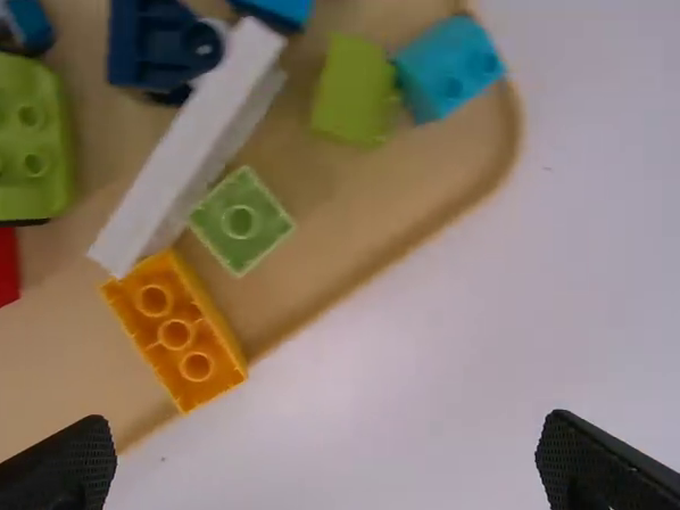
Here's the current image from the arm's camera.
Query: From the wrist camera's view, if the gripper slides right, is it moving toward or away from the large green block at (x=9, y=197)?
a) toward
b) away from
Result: b)
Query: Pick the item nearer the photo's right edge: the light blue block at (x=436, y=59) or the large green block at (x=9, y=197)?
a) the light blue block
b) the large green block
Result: a)
